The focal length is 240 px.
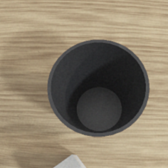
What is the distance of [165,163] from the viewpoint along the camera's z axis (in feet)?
0.817

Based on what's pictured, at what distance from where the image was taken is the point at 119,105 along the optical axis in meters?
0.271

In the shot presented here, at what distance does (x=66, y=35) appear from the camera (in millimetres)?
310

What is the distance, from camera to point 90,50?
211mm

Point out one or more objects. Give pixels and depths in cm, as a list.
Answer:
- cup (98, 87): 28.0 cm
